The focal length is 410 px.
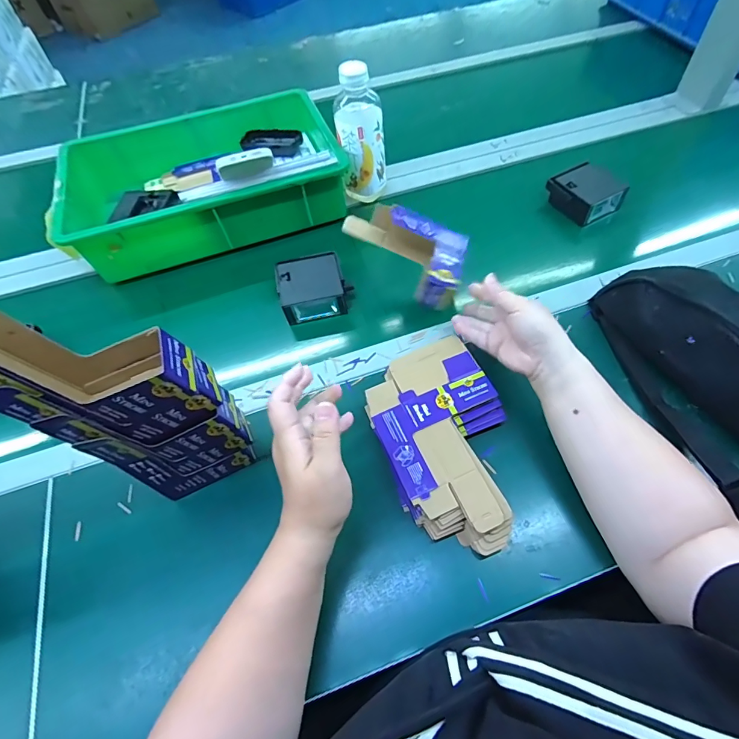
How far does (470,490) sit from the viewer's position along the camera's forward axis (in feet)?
1.26

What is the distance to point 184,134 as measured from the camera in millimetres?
753

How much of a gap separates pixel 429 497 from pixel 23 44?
226.8 centimetres

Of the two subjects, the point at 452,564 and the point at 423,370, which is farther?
the point at 423,370

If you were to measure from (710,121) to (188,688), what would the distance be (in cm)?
123.2

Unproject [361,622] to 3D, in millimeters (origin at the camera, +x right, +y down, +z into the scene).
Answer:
(-5, 236, 365)

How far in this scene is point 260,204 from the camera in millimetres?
623

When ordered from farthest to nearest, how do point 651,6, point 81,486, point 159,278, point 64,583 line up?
point 651,6 > point 159,278 > point 81,486 > point 64,583

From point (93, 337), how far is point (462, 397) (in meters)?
0.57

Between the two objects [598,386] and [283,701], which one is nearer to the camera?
[283,701]

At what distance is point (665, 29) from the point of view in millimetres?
940

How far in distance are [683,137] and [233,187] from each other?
955 mm

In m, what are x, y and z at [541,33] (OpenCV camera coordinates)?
(0.500, -0.954, 1.177)

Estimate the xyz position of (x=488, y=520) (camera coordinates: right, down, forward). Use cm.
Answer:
(11.4, 14.3, 36.7)

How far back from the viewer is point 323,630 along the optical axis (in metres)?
0.36

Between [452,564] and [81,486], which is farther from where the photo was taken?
[81,486]

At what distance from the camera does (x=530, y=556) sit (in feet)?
1.23

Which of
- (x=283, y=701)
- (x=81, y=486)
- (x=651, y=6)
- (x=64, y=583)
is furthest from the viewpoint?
(x=651, y=6)

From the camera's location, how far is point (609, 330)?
50.4 cm

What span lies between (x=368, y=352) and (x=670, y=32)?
3.619ft

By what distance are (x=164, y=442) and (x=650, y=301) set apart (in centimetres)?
54.1

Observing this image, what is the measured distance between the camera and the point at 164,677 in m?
0.37

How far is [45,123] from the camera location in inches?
40.88
